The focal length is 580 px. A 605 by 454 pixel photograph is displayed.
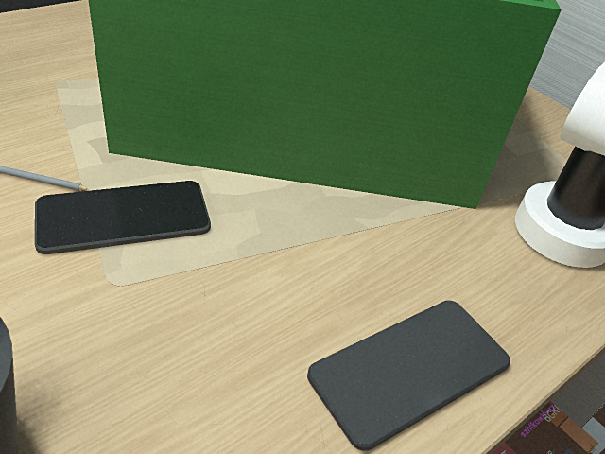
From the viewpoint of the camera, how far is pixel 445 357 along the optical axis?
18.49 inches

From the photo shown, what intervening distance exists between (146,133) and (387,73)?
25.3 centimetres

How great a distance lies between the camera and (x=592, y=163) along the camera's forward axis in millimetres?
527

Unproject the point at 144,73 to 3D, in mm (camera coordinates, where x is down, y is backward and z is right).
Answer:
(-147, -554, -151)

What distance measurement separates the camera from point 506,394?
46.1 centimetres

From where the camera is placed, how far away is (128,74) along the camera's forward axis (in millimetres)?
556

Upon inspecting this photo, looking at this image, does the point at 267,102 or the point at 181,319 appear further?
the point at 267,102

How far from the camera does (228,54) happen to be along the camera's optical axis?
0.533 m

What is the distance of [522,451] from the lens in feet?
3.786

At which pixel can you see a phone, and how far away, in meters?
[119,217], 0.543 meters

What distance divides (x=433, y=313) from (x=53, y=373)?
0.308 m

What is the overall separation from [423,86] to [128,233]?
30.2cm

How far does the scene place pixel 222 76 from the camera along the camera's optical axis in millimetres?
548

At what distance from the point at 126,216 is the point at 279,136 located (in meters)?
0.169

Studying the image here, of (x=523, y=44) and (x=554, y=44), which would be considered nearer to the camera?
(x=523, y=44)

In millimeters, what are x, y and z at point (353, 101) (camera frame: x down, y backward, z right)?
(-119, -553, 48)

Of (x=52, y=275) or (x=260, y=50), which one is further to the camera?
(x=260, y=50)

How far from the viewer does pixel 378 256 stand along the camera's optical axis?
1.828ft
